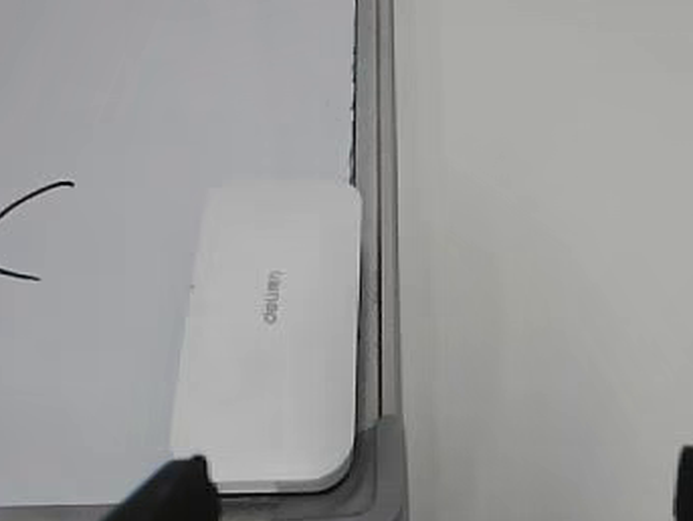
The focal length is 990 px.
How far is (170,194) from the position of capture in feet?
1.448

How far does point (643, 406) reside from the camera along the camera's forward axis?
0.372 metres

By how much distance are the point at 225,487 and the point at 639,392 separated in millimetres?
163

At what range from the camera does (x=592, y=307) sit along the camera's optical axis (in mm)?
403

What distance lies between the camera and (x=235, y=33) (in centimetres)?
50.8

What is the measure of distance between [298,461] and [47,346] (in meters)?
0.124

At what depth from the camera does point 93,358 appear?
1.282 feet

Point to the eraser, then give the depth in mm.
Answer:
[271,334], 357 mm

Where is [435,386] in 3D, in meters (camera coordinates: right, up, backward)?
(0.035, -0.049, -0.383)

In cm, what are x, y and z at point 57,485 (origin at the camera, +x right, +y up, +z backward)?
(-10.1, -7.9, -35.9)

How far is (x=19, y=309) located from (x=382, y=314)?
0.143m

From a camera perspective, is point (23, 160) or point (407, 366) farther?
point (23, 160)

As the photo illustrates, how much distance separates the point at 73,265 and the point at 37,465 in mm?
90

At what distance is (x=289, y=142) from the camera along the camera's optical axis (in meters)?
0.455

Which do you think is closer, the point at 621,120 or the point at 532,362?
the point at 532,362

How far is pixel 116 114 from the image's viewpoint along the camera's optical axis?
474mm

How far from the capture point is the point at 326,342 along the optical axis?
1.159 ft
